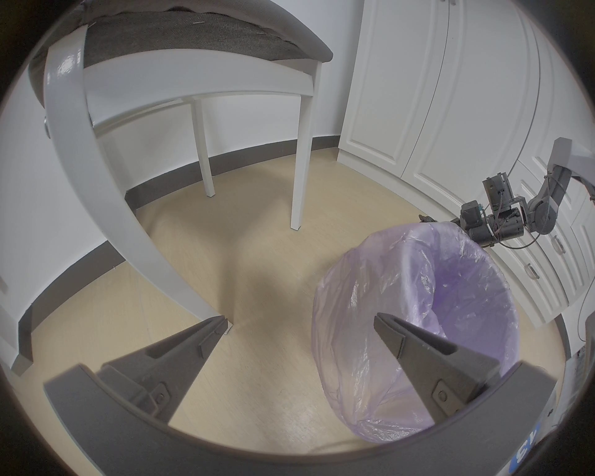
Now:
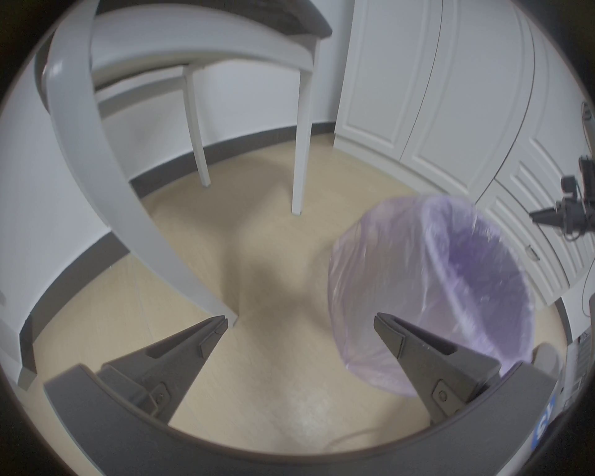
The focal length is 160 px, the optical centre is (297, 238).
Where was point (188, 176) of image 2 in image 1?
[194, 185]
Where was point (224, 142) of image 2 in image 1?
[230, 153]
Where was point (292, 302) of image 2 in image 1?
[284, 314]
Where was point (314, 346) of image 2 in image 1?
[302, 357]
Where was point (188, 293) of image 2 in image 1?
[187, 302]
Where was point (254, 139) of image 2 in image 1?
[260, 151]
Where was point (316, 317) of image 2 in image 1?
[306, 330]
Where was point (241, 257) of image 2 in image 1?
[239, 268]
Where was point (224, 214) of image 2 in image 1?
[226, 225]
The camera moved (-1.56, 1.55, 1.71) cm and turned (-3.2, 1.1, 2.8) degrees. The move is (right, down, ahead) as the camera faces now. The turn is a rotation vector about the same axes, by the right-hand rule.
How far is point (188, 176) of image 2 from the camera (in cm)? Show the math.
In image 1: (194, 185)
Lens distortion: too large to triangulate
Estimated depth ≈ 57.8 cm
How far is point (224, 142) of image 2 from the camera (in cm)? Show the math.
In image 1: (230, 153)
Lens distortion: too large to triangulate
Estimated depth ≈ 62.2 cm
